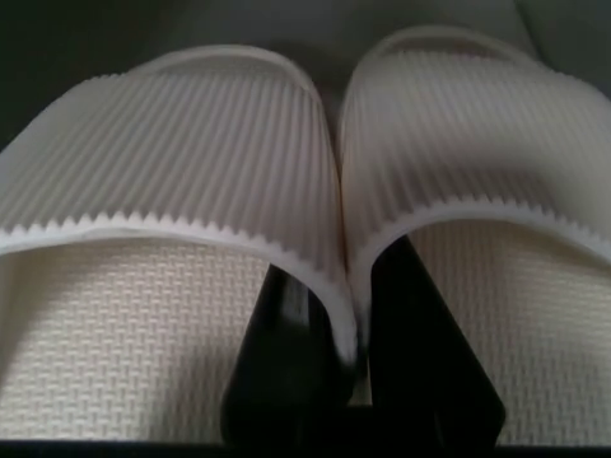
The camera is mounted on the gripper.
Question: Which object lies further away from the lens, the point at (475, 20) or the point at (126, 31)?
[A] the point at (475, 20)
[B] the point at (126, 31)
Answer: A

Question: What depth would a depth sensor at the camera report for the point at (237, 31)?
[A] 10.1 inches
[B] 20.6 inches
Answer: A

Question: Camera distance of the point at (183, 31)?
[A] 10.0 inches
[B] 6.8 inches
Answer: A

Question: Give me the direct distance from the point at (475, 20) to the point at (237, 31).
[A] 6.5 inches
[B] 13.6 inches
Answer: A

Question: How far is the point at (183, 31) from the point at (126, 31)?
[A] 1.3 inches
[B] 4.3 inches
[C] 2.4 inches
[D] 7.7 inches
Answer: A

